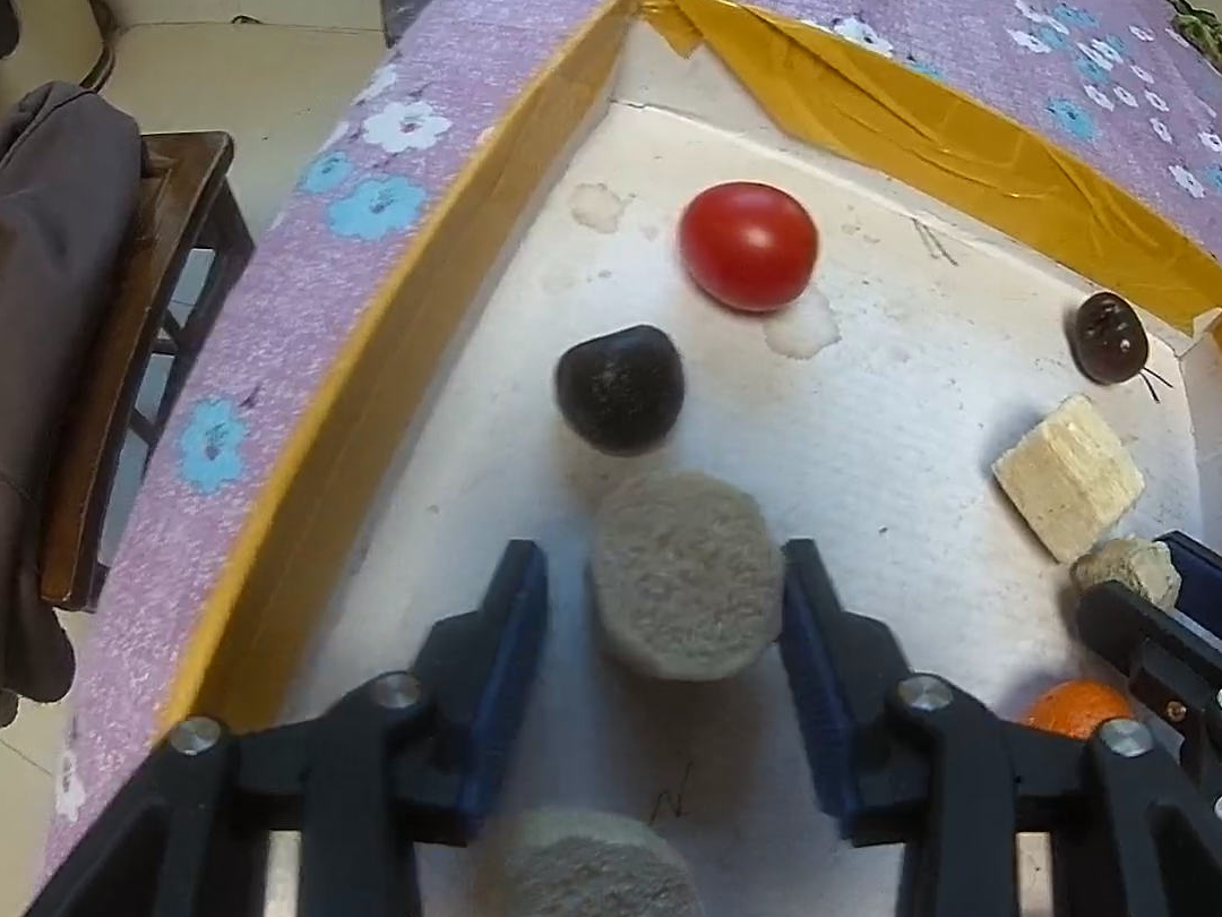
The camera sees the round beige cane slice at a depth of 10.1cm.
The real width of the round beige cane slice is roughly 2.9cm.
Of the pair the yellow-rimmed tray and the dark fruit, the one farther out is the yellow-rimmed tray.
